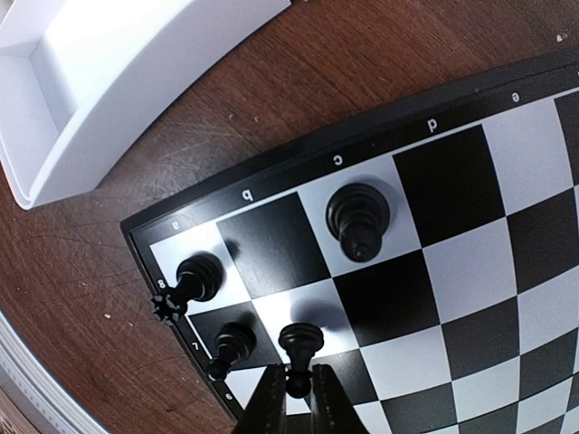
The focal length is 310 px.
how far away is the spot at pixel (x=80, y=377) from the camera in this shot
18.4 centimeters
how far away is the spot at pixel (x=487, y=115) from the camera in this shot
8.0 centimeters
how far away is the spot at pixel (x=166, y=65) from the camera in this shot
8.6 centimeters
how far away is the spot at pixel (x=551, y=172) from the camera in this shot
7.8 centimeters
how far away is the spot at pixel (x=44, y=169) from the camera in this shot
8.7 centimeters
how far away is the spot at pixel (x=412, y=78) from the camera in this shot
9.7 centimeters
